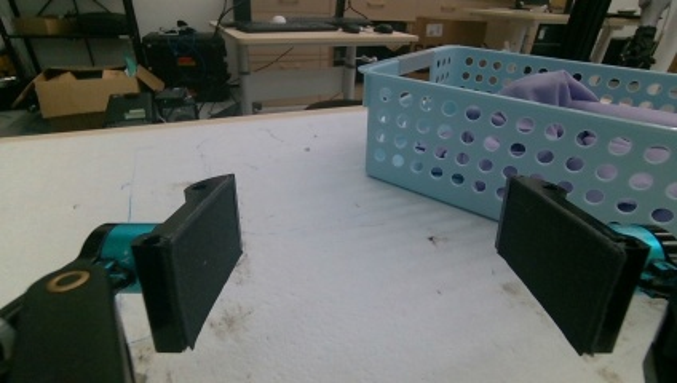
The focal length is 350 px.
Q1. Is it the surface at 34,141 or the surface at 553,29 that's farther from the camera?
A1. The surface at 553,29.

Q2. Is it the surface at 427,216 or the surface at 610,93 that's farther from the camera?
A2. The surface at 610,93.

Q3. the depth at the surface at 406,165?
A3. About 257 mm.

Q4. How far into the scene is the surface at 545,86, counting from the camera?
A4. About 263 mm.

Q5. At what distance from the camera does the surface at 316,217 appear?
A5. About 232 mm.

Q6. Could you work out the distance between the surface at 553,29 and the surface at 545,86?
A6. About 2854 mm.

